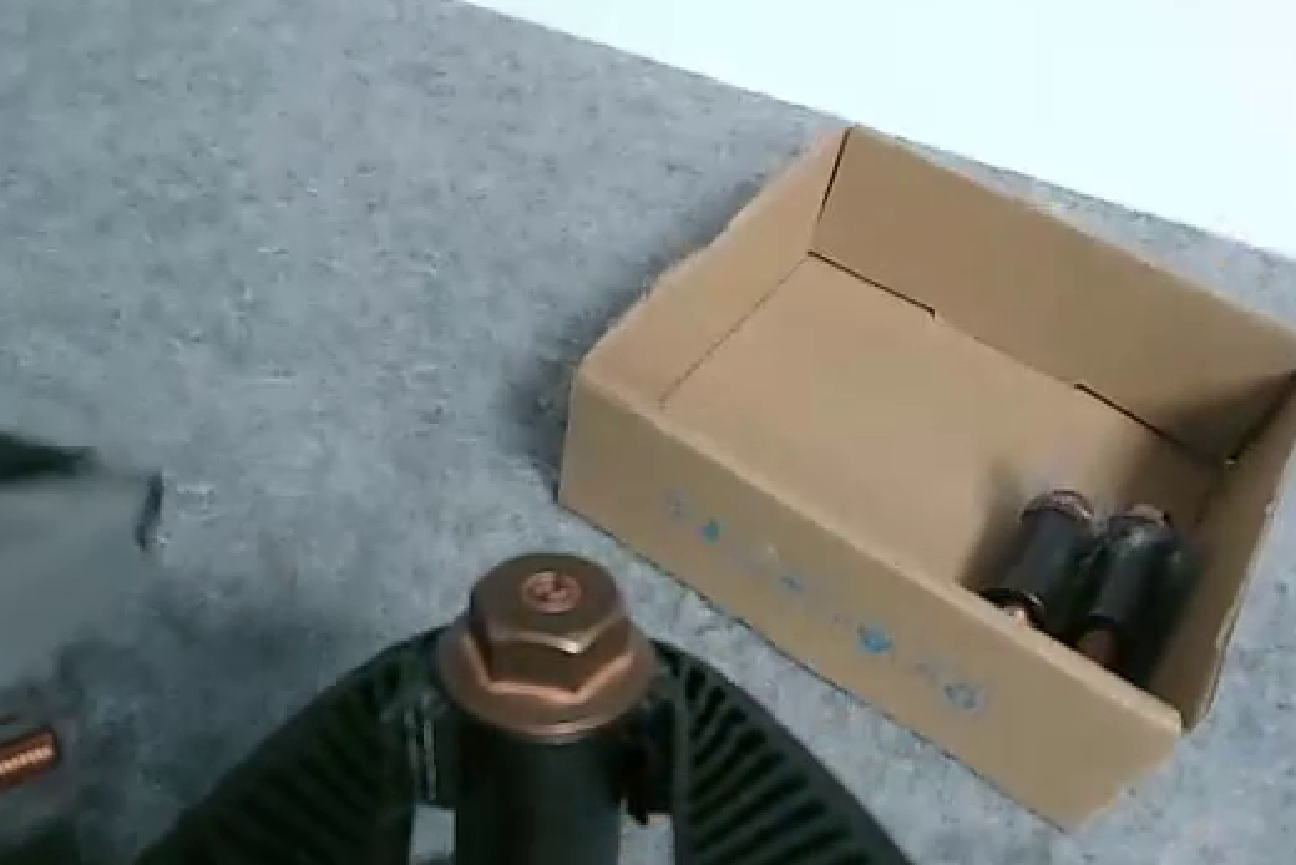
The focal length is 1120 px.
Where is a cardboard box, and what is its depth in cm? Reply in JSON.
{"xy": [821, 422], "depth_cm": 34.2}
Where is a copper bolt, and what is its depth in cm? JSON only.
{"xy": [3, 769], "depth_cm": 23.6}
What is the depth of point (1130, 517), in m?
0.307
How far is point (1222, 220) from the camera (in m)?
0.440
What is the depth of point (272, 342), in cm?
33.6
